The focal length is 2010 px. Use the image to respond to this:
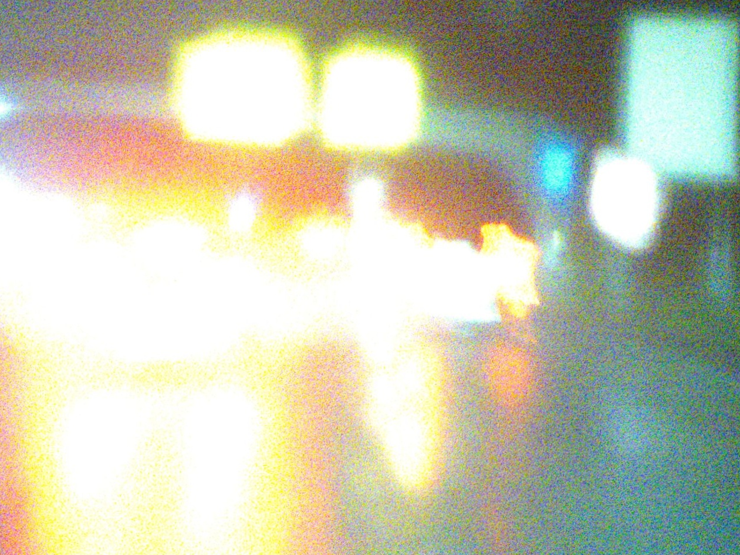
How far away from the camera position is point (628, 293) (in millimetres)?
37378

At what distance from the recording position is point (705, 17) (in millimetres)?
36580

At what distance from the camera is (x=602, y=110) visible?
37.3 m

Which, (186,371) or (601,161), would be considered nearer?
(186,371)

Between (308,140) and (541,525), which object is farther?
(308,140)

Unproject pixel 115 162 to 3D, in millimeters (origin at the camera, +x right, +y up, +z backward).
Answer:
(-9741, 4390, -77520)

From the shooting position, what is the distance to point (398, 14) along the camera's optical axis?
79812 millimetres

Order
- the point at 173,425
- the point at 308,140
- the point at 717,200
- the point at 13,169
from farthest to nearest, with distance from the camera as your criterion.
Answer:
the point at 308,140
the point at 13,169
the point at 717,200
the point at 173,425

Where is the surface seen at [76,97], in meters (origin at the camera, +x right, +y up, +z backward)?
(-11.30, 6.89, -77.87)

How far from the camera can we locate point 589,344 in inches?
1474

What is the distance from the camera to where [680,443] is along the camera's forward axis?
3702 centimetres

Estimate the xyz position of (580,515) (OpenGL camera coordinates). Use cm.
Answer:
(117, -131, -1114)

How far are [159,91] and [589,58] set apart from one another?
42.0 metres

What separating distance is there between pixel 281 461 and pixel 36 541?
12.2 ft

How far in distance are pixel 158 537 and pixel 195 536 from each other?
0.61 ft

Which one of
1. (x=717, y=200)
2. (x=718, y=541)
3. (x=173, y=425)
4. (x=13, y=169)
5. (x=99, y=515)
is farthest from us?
(x=13, y=169)

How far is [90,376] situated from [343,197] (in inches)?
2340

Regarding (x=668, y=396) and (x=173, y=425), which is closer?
(x=173, y=425)

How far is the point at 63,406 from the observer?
1943cm

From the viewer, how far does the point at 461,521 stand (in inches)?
424

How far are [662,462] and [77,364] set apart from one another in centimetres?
1956

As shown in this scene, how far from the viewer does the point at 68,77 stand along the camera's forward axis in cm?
7596

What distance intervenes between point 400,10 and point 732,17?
44082mm
